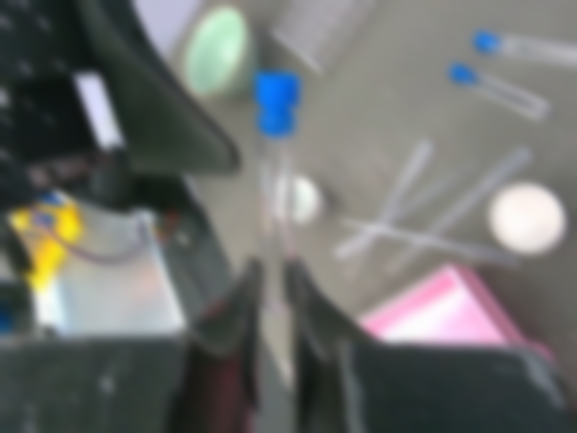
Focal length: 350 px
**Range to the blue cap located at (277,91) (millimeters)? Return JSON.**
{"value_mm": 100}

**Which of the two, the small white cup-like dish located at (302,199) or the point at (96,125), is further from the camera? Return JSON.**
{"value": "point at (96,125)"}

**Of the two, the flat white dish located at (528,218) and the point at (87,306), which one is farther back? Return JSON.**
{"value": "point at (87,306)"}

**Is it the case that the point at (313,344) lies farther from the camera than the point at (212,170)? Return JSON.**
{"value": false}

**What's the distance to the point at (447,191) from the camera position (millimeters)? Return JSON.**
{"value_mm": 317}

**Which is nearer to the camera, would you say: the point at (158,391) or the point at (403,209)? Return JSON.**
{"value": "point at (158,391)"}

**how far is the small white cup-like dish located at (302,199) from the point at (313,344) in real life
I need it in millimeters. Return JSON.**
{"value_mm": 326}

